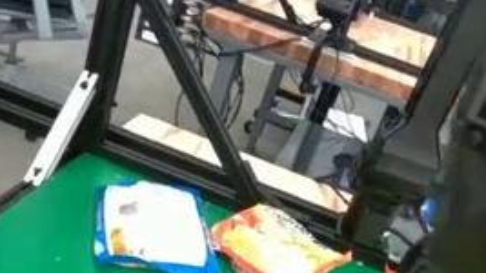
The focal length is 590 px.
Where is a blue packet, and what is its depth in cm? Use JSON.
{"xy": [150, 217], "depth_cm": 61.1}
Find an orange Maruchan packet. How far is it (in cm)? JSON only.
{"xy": [266, 244], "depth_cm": 61.4}
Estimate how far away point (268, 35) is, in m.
1.674
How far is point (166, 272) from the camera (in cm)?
57.8
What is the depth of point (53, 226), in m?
0.601
